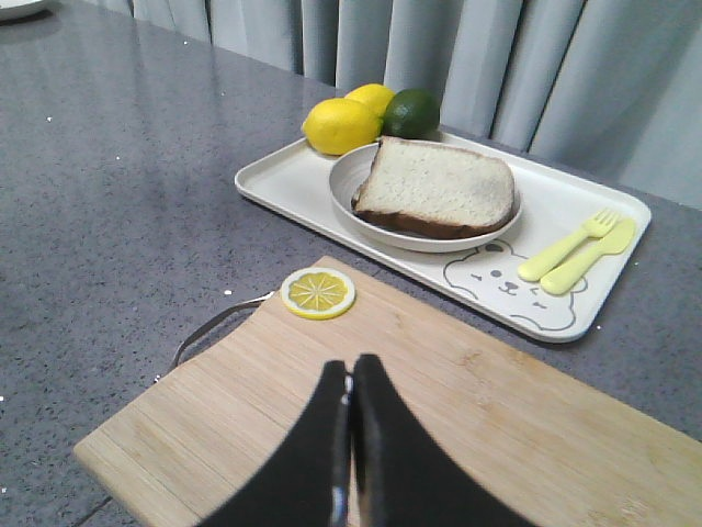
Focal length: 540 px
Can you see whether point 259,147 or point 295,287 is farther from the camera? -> Point 259,147.
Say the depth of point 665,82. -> Approximately 61 centimeters.
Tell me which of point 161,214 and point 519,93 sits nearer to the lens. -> Point 161,214.
